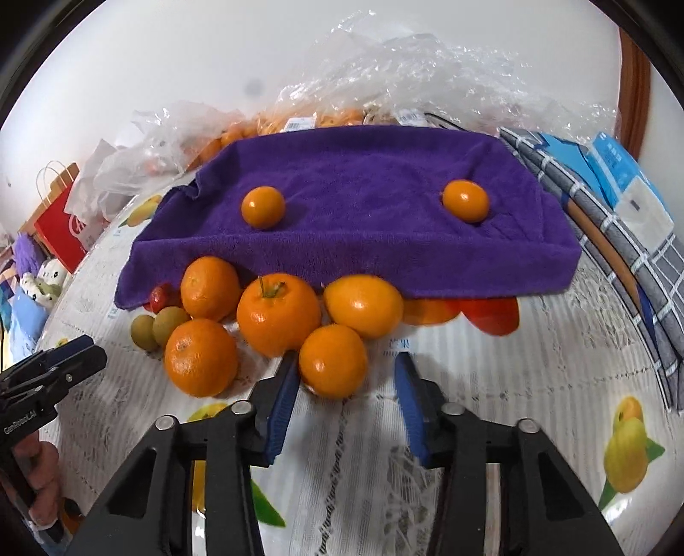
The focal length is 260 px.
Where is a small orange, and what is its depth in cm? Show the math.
Pixel: (333, 359)
Edges: (333, 324), (333, 398)
Apparent size = 398 - 324 = 74 px
Actual size: about 3.3 cm
Depth = focal length * actual size / apparent size = 260 * 3.3 / 74 = 11.6 cm
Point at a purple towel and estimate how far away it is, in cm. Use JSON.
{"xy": [362, 190], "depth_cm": 22.3}
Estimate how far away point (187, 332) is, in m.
0.113
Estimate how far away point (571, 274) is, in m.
0.124
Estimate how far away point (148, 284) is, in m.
0.167
